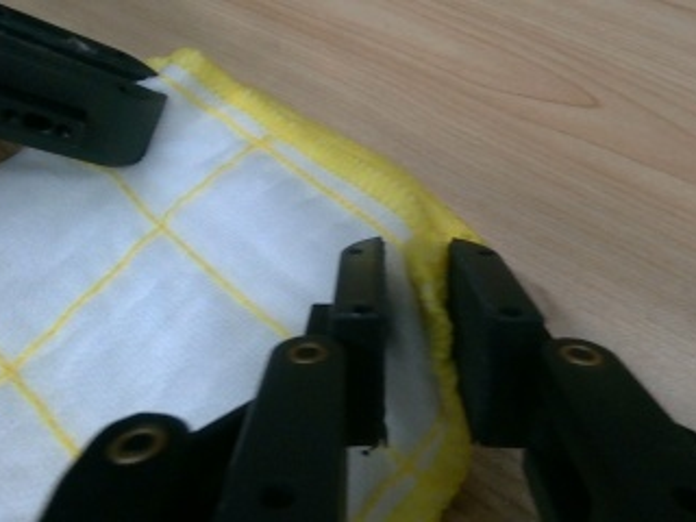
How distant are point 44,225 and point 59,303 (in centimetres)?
2.5

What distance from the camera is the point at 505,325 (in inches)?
2.81

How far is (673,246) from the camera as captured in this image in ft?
0.37

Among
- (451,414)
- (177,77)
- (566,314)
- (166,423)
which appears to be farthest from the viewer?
(177,77)

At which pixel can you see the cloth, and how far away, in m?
[125,270], 0.109 m

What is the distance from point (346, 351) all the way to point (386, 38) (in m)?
0.12

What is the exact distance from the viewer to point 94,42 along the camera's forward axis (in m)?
0.12

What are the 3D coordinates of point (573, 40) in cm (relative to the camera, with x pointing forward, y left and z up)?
(14.3, -7.0, 6.9)

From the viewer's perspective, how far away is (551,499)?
64mm

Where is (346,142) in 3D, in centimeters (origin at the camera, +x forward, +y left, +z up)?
(12.5, 0.0, 3.1)

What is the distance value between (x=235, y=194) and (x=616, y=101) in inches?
4.31

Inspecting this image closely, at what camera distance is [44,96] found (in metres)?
0.12

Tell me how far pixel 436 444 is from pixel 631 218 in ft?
0.26

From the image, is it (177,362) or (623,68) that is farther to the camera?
(623,68)

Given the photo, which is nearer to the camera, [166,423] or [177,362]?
[166,423]

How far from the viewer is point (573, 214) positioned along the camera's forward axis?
11.9 cm

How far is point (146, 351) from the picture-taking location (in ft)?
0.33

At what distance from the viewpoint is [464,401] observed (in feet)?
0.28
